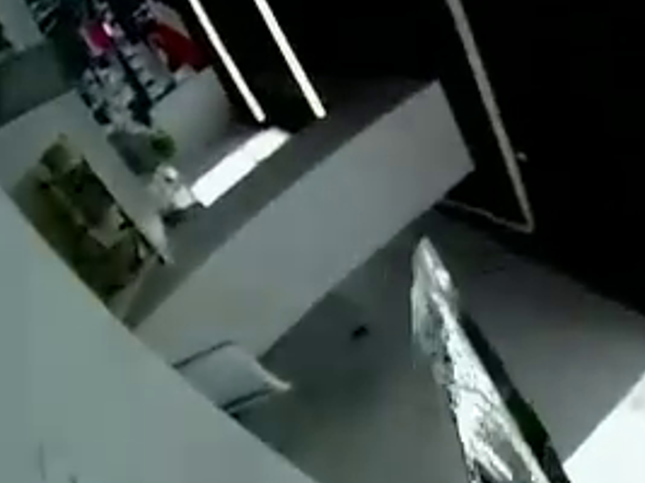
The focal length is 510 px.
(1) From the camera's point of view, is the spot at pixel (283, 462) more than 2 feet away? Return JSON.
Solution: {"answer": true}
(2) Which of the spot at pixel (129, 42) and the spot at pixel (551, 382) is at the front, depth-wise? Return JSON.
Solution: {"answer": "spot at pixel (551, 382)"}
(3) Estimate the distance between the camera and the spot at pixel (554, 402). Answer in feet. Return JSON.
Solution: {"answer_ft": 7.8}
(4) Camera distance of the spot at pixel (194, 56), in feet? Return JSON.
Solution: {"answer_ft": 18.5}
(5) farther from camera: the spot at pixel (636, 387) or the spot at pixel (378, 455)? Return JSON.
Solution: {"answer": "spot at pixel (378, 455)"}
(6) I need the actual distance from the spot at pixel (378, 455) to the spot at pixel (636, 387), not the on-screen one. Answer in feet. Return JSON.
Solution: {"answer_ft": 4.8}
